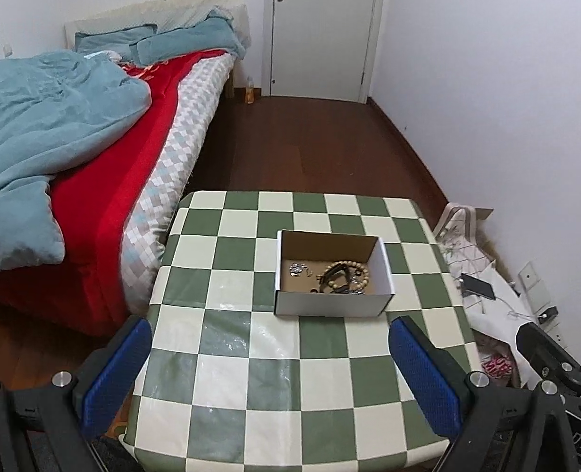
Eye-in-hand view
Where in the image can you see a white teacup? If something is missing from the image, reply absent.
absent
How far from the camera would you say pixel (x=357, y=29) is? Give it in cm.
184 centimetres
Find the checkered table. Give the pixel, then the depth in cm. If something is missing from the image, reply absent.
(x=266, y=385), 36 centimetres
